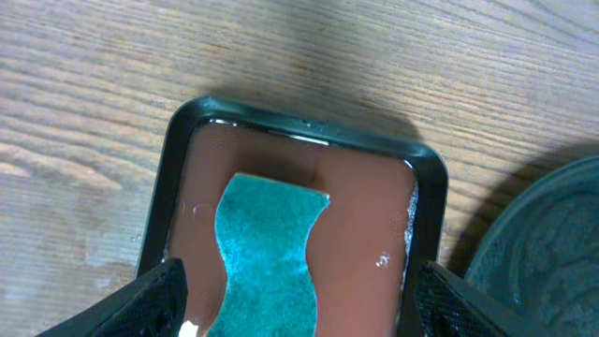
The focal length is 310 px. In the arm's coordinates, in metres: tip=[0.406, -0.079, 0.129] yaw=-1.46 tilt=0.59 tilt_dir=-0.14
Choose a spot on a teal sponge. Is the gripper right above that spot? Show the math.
Teal sponge: at (267, 248)
Spot straight below the gripper: (273, 238)
Offset right in the picture ≈ -0.004 m
Offset up in the picture ≈ -0.007 m
Picture right, in the arm's axes = (cos(yaw), sin(yaw)) = (cos(-1.46), sin(-1.46)) = (0.111, -0.994)
Picture up, in the arm's axes = (-sin(yaw), cos(yaw)) = (0.994, 0.111)
Move = offset right × picture right + offset up × picture up = -0.004 × (0.111, -0.994) + (-0.007) × (0.994, 0.111) = (-0.007, 0.003) m
Target = tip + move = (0.406, -0.079) + (-0.007, 0.003) = (0.399, -0.076) m
Distance to move = √((-0.007)² + 0.003²) = 0.008 m
Lined up (within 0.02 m)? 0.008 < 0.02, so yes
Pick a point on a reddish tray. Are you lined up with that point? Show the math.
Reddish tray: at (309, 126)
Spot straight below the gripper: (273, 238)
Offset right in the picture ≈ 0.023 m
Offset up in the picture ≈ 0.075 m
Picture right, in the arm's axes = (cos(yaw), sin(yaw)) = (cos(-1.46), sin(-1.46)) = (0.111, -0.994)
Picture up, in the arm's axes = (-sin(yaw), cos(yaw)) = (0.994, 0.111)
Move = offset right × picture right + offset up × picture up = 0.023 × (0.111, -0.994) + 0.075 × (0.994, 0.111) = (0.077, -0.015) m
Target = tip + move = (0.406, -0.079) + (0.077, -0.015) = (0.483, -0.094) m
Distance to move = √(0.077² + (-0.015)²) = 0.078 m
Lined up (within 0.02 m)? 0.078 ≥ 0.02, so no
